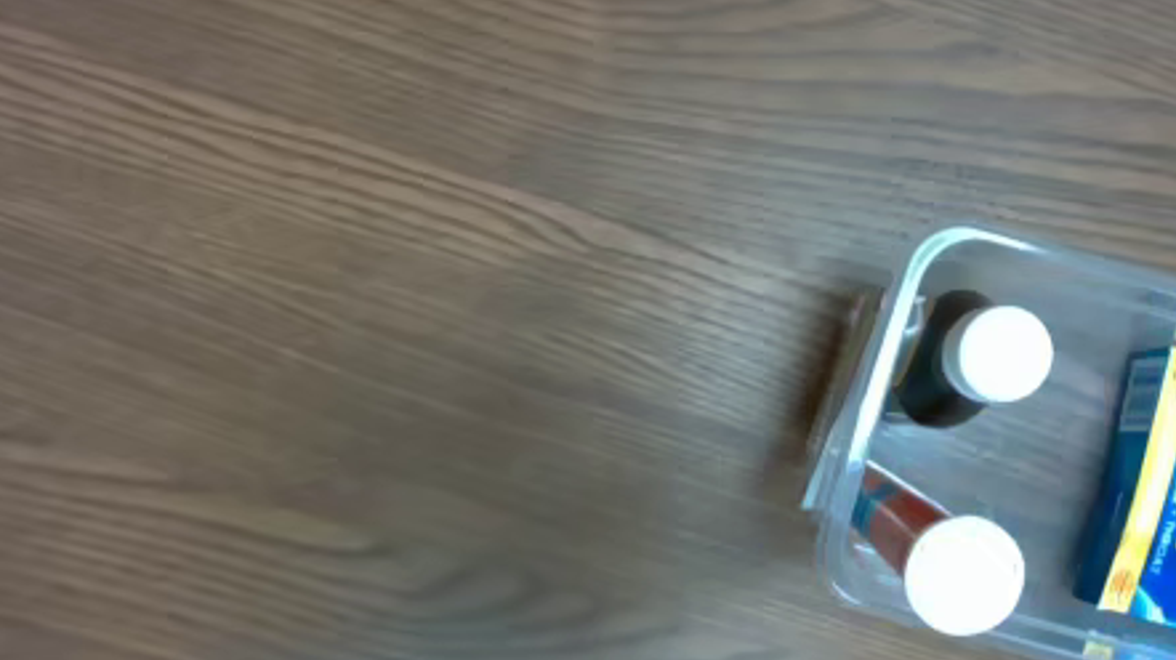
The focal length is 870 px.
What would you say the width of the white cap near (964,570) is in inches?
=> 1.3 inches
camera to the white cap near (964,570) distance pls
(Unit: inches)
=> 9.6 inches
